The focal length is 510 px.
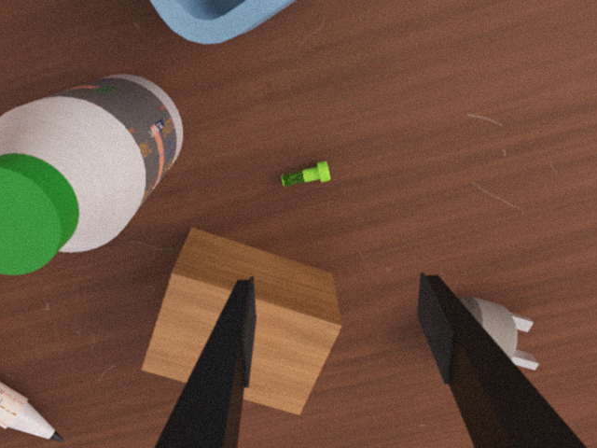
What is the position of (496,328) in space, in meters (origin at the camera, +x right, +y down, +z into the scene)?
(0.094, 0.049, 0.244)

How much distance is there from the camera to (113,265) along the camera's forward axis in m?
0.263

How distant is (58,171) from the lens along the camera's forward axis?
0.453 ft

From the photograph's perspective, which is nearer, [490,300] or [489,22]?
[489,22]

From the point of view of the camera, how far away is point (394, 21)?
0.222 metres

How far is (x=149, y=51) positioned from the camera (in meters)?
0.224

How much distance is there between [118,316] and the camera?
0.901ft

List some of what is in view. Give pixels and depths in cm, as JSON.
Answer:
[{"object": "block", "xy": [282, 325], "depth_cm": 22.0}, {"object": "bottle", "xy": [62, 174], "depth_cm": 14.1}, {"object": "bolt", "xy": [308, 175], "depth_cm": 23.9}]

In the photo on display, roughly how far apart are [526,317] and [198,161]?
0.187m

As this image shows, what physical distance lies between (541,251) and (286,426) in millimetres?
174

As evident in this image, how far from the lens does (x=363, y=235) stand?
26.0 cm

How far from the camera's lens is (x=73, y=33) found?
0.220 meters

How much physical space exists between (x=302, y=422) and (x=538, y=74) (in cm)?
22.5

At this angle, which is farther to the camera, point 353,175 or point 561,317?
point 561,317

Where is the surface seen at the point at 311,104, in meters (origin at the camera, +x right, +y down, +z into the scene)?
(0.006, -0.055, 0.234)

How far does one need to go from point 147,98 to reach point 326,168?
0.084m

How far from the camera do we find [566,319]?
281 mm
